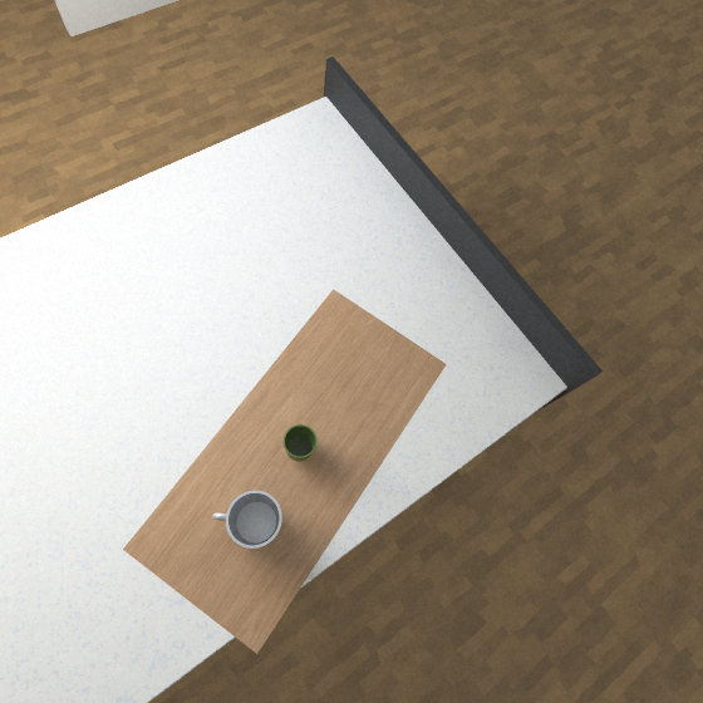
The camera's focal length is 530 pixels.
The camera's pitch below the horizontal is 68 degrees.
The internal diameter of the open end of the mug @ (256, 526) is 9cm.
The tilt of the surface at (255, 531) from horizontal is 0 degrees.
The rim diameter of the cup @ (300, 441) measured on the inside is 6cm.
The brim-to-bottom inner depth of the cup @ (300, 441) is 6cm.
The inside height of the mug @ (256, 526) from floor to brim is 9cm.
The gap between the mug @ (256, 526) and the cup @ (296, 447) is 8cm.
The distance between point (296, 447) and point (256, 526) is 16cm.
